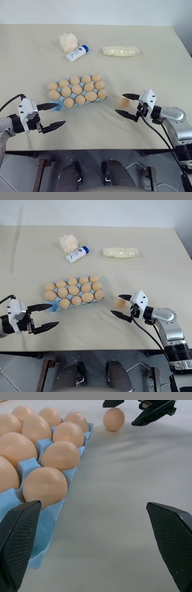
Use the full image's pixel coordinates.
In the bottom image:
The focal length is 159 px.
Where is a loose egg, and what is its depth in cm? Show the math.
Pixel: (114, 419)
Edges: (103, 419), (124, 419)
Size in the image = 124 − 103 = 21 px
Real size ≈ 3.8 cm
Depth = focal length × real size ÷ size in the image = 159 × 3.8 ÷ 21 = 28.8 cm
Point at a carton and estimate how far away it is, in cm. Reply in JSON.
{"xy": [49, 516], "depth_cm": 12.9}
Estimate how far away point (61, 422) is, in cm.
24.4
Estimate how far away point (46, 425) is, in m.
0.201
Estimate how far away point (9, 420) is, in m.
0.201
